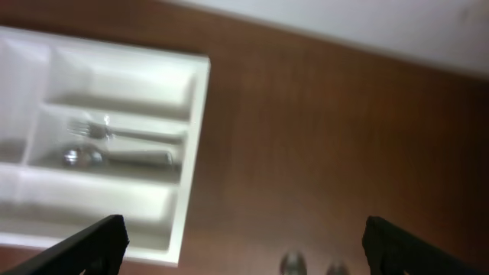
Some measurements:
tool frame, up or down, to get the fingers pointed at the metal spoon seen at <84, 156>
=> down
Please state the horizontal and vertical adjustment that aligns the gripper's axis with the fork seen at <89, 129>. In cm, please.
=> 27.5 cm to the left and 9.9 cm down
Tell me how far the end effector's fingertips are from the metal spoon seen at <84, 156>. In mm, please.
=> 433 mm
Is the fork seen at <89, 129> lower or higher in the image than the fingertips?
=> higher
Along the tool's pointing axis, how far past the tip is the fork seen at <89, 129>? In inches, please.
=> 13.0 in
